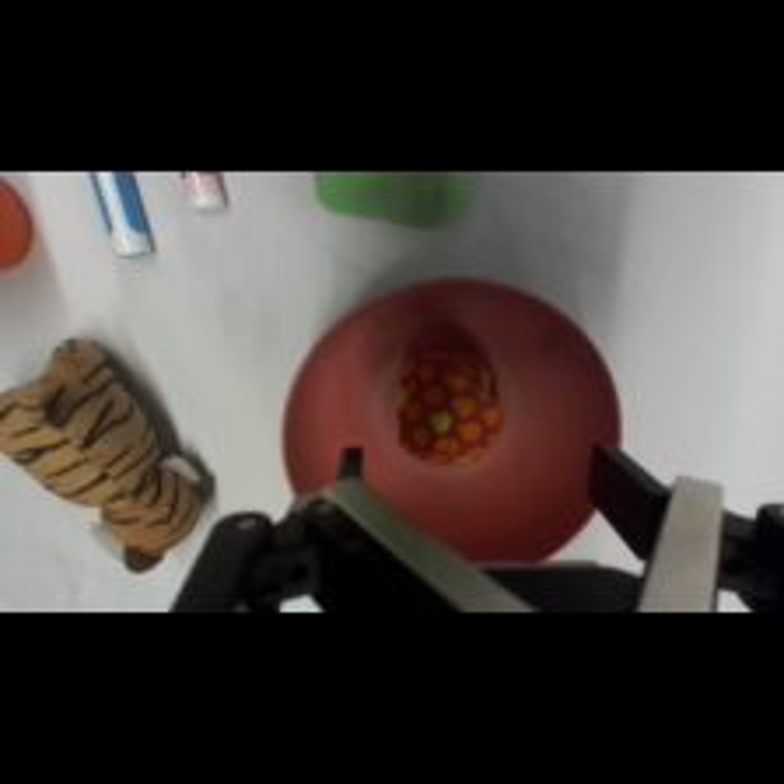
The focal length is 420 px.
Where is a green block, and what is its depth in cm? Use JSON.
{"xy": [428, 201], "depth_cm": 21.3}
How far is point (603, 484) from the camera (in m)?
0.137
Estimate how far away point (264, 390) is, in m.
0.270
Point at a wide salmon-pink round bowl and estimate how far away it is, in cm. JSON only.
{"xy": [526, 498], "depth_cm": 25.9}
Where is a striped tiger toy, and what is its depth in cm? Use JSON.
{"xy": [75, 432], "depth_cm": 21.5}
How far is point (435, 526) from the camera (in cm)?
27.4
